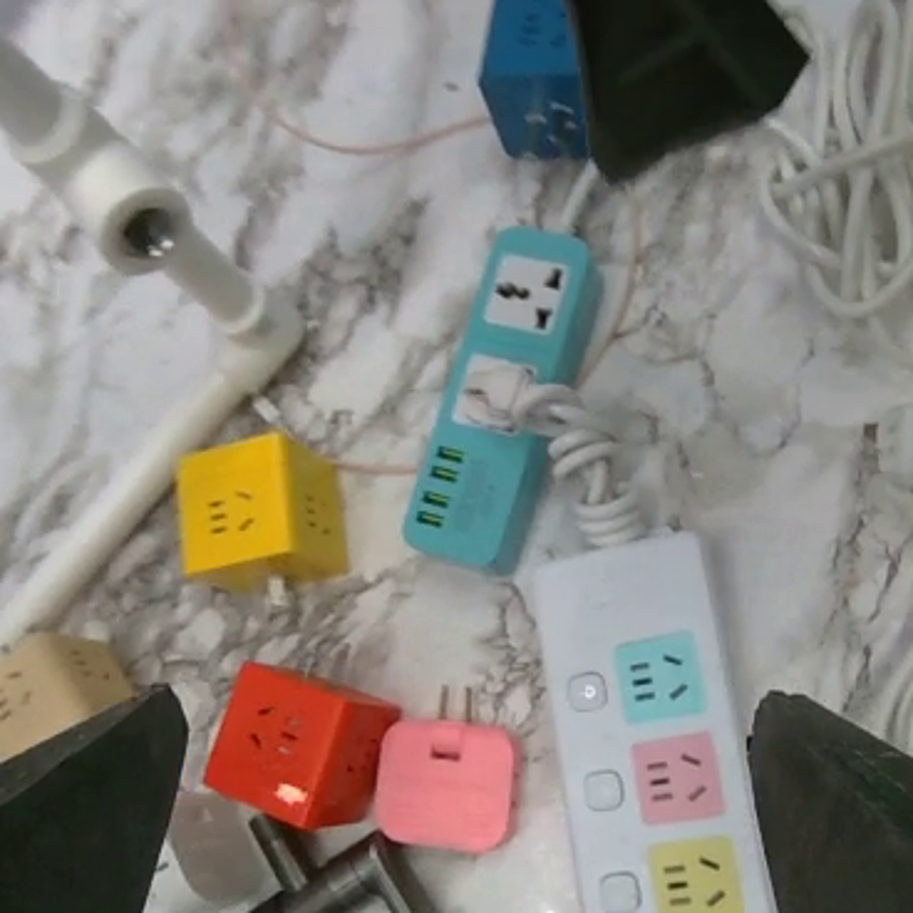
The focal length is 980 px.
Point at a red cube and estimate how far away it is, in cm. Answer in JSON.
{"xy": [303, 738], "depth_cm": 41.8}
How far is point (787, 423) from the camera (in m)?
0.439
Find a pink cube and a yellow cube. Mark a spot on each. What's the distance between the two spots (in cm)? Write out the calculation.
Pink cube: pixel (447, 785), depth: about 44.1 cm
Yellow cube: pixel (261, 512), depth: about 44.3 cm
Offset across the image: about 15.0 cm
Depth offset = 44.3 - 44.1 = 0.2 cm
Distance = sqrt(offset across the image^2 + depth offset^2) = sqrt(15.0^2 + 0.2^2) = 15.0 cm
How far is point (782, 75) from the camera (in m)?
0.216
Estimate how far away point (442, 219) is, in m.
0.508
